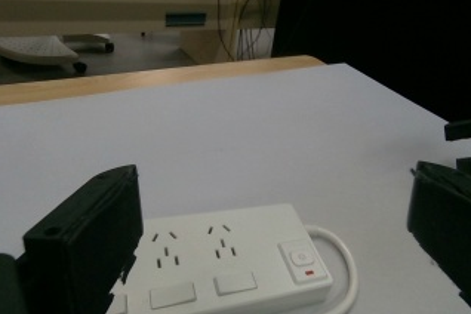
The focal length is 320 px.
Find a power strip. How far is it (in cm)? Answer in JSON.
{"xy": [228, 267], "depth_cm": 24.0}
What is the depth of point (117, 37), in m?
2.16
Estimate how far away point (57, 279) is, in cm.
6.1
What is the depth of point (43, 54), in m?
1.61
